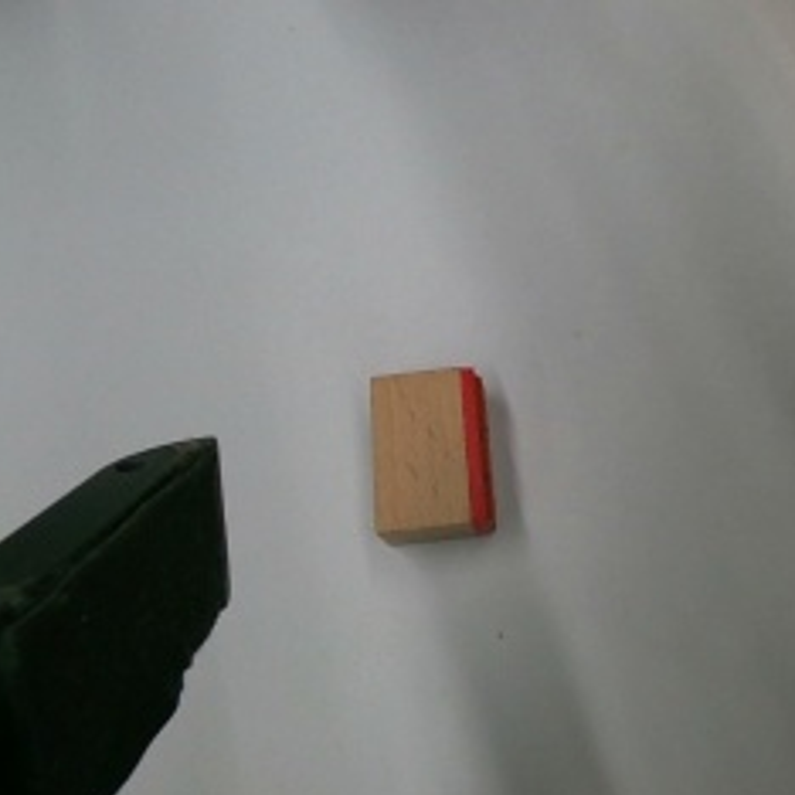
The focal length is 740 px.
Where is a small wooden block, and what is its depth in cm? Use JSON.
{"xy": [429, 402], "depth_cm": 16.2}
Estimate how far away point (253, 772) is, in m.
0.151
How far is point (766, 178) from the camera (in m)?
0.196
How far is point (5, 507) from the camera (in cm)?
17.4
